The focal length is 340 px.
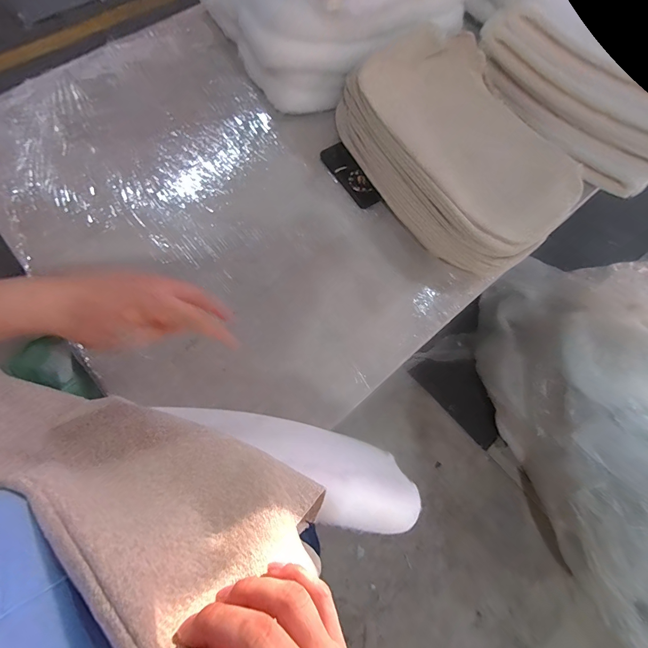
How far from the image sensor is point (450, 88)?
0.66 metres

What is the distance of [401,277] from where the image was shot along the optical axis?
0.67 m

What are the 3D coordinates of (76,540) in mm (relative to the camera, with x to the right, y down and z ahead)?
(-147, 129, 203)

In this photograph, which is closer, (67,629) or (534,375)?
(67,629)

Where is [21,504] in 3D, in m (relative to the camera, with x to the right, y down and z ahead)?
(-0.184, 0.110, 0.207)

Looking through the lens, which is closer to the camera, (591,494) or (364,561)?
(591,494)

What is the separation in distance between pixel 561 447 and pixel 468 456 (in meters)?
0.39

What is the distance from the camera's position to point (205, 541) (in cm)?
28.1

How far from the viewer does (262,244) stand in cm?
69.6

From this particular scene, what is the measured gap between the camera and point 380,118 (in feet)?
2.04

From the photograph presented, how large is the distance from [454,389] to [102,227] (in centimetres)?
125.8

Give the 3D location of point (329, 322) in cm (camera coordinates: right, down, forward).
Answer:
(1.1, -0.4, 64.6)

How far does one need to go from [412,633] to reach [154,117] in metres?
1.65

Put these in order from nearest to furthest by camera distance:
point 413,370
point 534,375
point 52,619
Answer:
point 52,619 < point 534,375 < point 413,370

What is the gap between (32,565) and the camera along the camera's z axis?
0.624 feet

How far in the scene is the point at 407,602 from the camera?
1.13 metres

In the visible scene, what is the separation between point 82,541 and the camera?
20.3cm

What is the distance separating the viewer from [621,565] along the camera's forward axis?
0.85m

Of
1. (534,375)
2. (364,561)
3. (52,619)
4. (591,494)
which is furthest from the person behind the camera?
(364,561)

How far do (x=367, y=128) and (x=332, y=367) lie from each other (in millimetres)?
458

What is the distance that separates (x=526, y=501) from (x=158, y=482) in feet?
4.48

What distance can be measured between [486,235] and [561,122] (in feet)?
1.11
